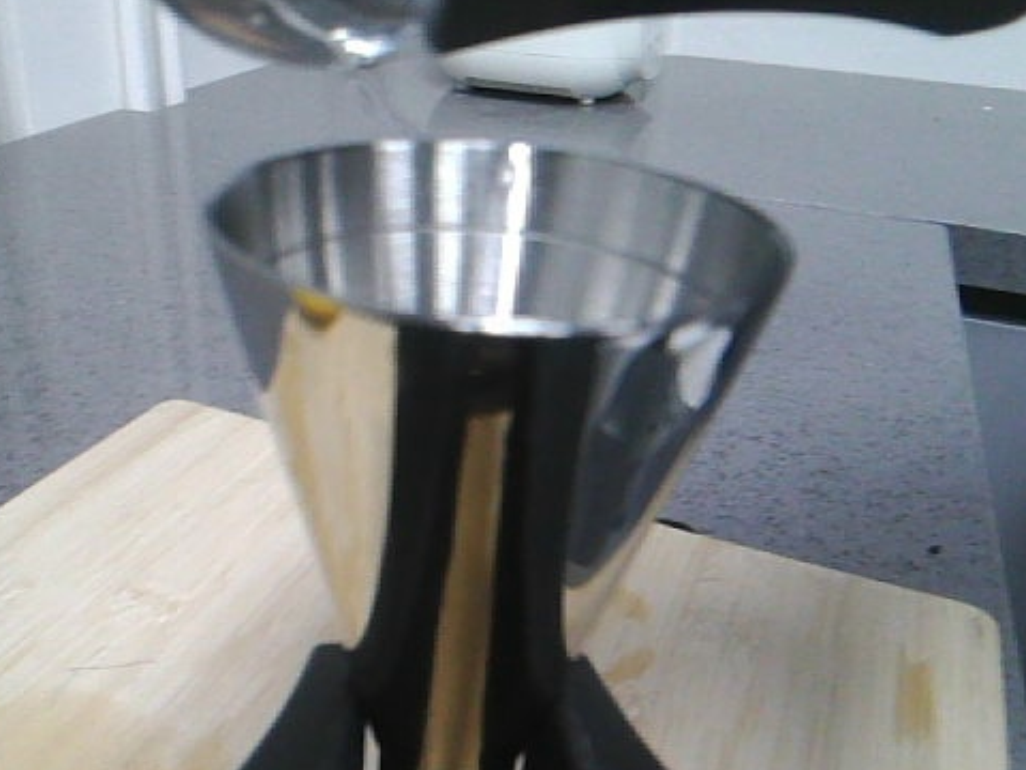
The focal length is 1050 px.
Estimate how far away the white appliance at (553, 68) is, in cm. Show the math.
Real size ≈ 19.3 cm
Endpoints: (459, 83), (662, 51)
Size in pixels = √((662 - 459)² + (83 - 51)²) = 206 px
Depth = focal length · real size / size in pixels = 1050 · 19.3 / 206 = 98.4 cm
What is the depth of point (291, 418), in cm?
8.4
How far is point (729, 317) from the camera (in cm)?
8.1
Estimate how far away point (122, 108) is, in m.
0.865
